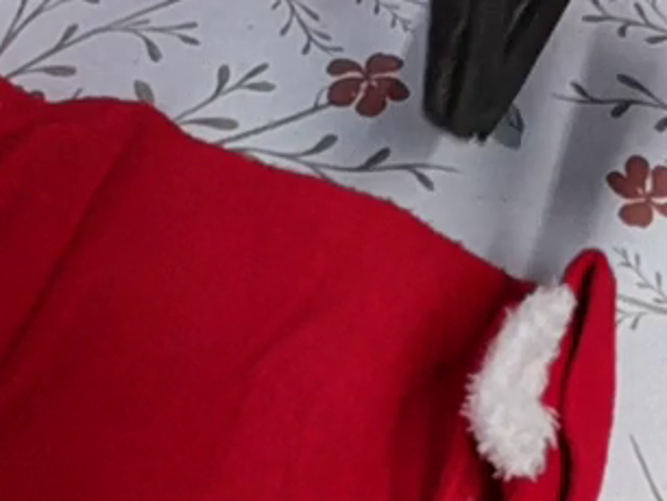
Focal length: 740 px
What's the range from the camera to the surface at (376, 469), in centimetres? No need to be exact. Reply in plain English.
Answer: The surface at (376, 469) is at a depth of 10cm.
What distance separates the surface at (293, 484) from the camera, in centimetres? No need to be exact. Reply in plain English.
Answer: The depth of the surface at (293, 484) is 10cm.
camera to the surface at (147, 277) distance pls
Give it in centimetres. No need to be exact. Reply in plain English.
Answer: Seen from the camera, the surface at (147, 277) lies at a depth of 11cm.
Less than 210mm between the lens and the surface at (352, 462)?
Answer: Yes
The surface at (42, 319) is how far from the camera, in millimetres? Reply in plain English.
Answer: Seen from the camera, the surface at (42, 319) lies at a depth of 105mm.
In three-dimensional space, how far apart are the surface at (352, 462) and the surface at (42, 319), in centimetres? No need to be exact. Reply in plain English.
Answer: Measured point to point, the surface at (352, 462) and the surface at (42, 319) are 5cm apart.
